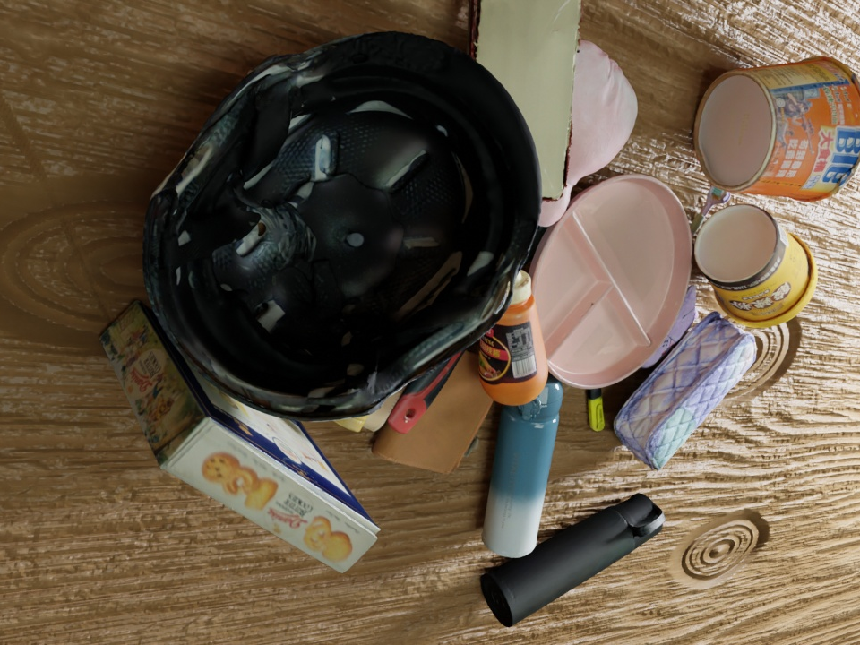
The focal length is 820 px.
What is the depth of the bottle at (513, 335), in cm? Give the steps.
Opposite edges: (518, 272), (540, 393)
Actual span across the line of sight: about 11.3 cm
Span in pixels = sqrt((540 - 518)^2 + (393 - 272)^2) = 123 px
Distance = focal length * actual span / span in pixels = 820 * 11.3 / 123 = 75.3 cm
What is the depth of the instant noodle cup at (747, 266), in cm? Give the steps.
Opposite edges: (694, 262), (815, 263)
Actual span across the line of sight: about 13.5 cm
Span in pixels = sqrt((815 - 694)^2 + (263 - 262)^2) = 121 px
Distance = focal length * actual span / span in pixels = 820 * 13.5 / 121 = 91.5 cm
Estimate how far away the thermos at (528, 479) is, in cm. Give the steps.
Opposite edges: (550, 377), (519, 558)
Actual span across the line of sight: about 19.9 cm
Span in pixels = sqrt((550 - 519)^2 + (558 - 377)^2) = 184 px
Distance = focal length * actual span / span in pixels = 820 * 19.9 / 184 = 88.7 cm
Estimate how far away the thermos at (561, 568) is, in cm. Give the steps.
Opposite edges: (486, 604), (653, 502)
Actual span across the line of sight: about 24.2 cm
Span in pixels = sqrt((653 - 486)^2 + (604 - 502)^2) = 196 px
Distance = focal length * actual span / span in pixels = 820 * 24.2 / 196 = 101.2 cm
